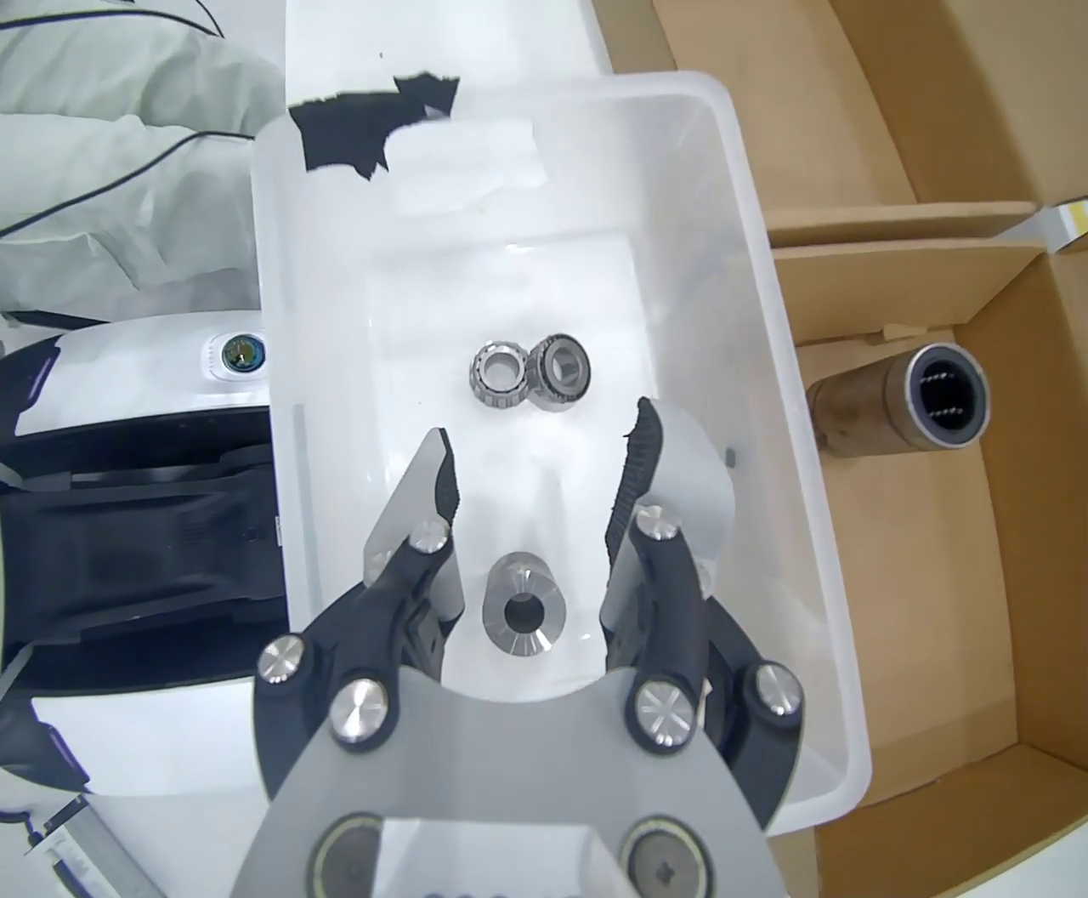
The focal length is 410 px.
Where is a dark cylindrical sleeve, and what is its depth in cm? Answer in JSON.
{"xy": [901, 407], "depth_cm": 17.8}
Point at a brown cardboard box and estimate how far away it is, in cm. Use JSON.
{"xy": [934, 553], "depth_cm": 23.5}
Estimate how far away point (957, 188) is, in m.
0.237
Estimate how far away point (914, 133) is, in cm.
25.5
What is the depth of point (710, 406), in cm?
20.2
